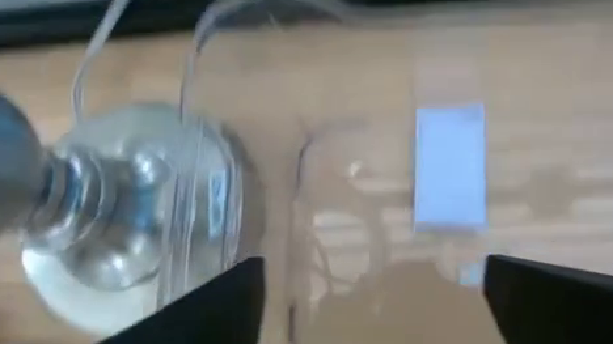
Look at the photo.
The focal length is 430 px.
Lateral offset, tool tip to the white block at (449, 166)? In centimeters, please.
Right: 4.4cm
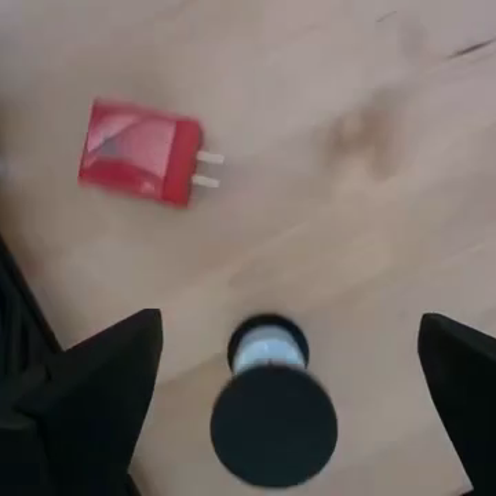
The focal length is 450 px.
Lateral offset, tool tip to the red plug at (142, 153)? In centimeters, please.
Left: 6.4cm
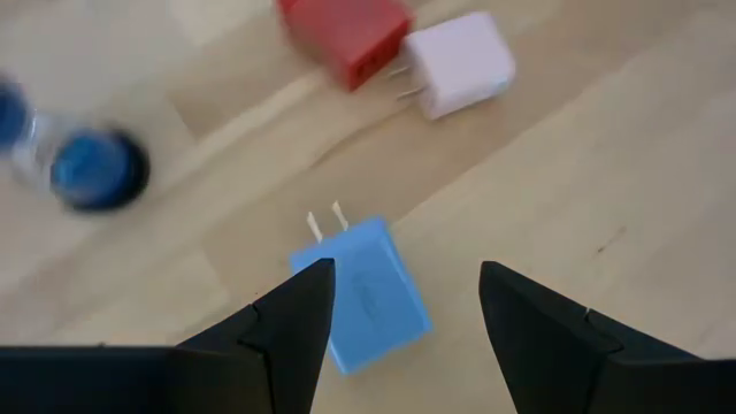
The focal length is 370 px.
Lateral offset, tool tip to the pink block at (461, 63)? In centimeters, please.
Right: 3.4cm
